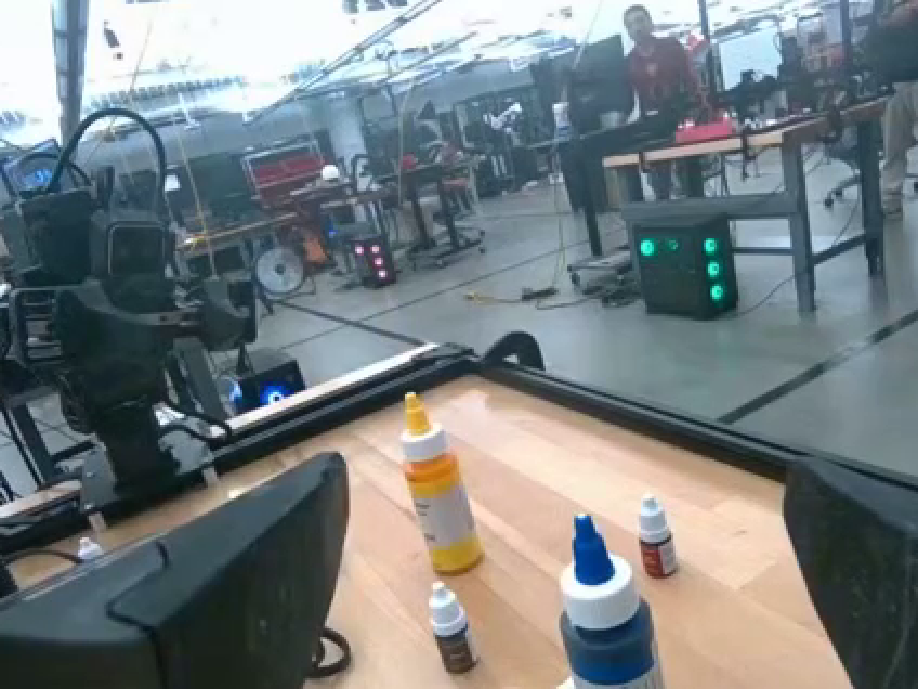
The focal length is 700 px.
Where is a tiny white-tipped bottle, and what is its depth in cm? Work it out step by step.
Position in the image: (654, 529)
Opposite edges: (648, 494), (662, 578)
Apparent size = √((662 - 648)² + (578 - 494)²) = 85 px
Actual size ≈ 4.7 cm
Depth = focal length · actual size / apparent size = 700 · 4.7 / 85 = 38.7 cm
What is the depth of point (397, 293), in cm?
486.4
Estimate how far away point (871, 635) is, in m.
0.086
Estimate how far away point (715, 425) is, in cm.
52.2
